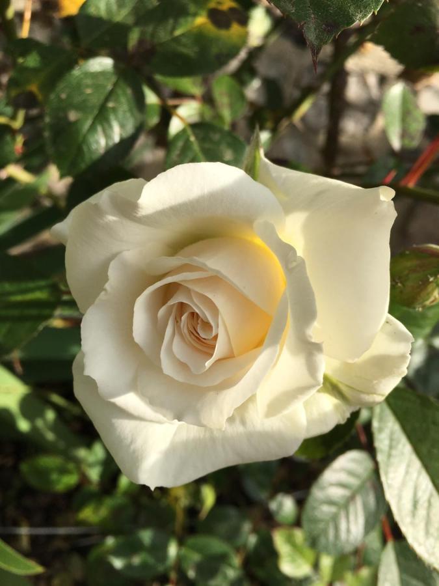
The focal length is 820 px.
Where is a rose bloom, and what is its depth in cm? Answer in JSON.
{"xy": [230, 314], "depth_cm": 20.6}
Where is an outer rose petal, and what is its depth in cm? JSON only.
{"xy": [186, 441], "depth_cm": 21.4}
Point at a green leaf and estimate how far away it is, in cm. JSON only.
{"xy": [93, 116], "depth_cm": 25.8}
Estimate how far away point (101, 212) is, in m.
0.203
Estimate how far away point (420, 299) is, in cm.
22.7
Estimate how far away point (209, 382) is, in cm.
20.6
